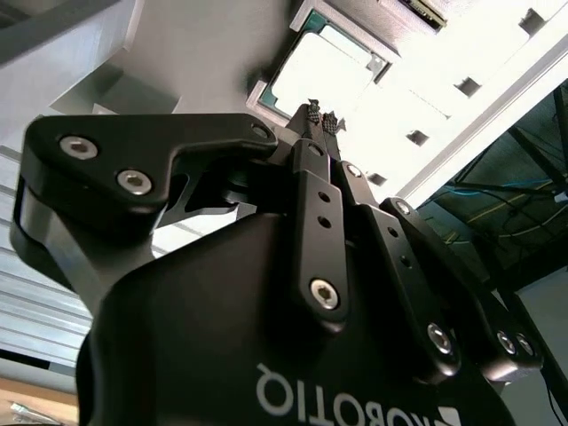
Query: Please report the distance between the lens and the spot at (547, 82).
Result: 0.200 metres
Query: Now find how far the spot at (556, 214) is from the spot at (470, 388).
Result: 1.570 metres
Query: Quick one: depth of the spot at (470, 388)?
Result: 0.082 metres
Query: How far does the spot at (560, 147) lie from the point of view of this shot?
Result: 1.116 metres
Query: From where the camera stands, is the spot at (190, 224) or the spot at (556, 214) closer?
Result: The spot at (190, 224)
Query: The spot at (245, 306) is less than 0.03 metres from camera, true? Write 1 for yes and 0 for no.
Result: 0
